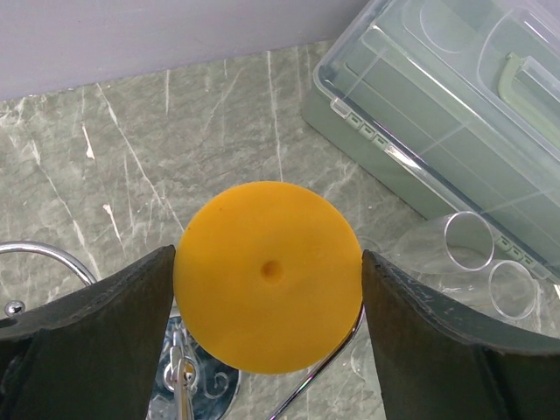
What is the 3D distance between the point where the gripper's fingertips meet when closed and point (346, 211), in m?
0.403

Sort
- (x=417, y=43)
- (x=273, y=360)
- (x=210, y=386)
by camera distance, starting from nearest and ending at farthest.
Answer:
(x=273, y=360)
(x=417, y=43)
(x=210, y=386)

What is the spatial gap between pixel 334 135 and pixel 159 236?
10.52 inches

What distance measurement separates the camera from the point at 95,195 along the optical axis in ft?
1.510

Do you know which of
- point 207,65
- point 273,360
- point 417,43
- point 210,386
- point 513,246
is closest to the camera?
point 273,360

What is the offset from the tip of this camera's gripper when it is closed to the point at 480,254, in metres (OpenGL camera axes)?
(0.189, -0.022, -0.194)

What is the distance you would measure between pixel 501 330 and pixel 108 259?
1.479ft

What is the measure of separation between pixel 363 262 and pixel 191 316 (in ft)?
0.223

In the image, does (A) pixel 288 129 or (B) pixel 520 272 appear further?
(A) pixel 288 129

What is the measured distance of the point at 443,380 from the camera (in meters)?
0.072

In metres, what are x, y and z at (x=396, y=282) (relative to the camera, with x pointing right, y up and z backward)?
(0.033, -0.021, -0.107)

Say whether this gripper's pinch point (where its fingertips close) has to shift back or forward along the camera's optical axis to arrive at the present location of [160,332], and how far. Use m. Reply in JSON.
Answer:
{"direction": "back", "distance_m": 0.021}

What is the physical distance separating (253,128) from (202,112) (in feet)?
0.236

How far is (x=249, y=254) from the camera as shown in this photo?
14.7 cm

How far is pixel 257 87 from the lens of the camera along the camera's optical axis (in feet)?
1.790

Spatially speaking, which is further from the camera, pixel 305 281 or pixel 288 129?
pixel 288 129

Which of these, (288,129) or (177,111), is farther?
(288,129)

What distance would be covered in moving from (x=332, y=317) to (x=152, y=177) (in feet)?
1.285

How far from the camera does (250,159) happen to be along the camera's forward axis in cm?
52.0

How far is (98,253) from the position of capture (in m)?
0.447

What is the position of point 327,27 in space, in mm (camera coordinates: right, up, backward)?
(72, 273, -564)

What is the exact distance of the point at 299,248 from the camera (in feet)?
0.485

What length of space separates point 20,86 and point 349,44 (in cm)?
38.5

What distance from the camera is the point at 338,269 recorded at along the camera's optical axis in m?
0.148

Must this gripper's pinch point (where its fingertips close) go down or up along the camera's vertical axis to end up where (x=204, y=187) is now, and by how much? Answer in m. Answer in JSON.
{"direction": "up", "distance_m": 0.047}

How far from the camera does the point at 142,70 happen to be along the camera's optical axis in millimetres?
503

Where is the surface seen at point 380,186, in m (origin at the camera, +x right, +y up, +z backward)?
(0.150, 0.035, -0.562)
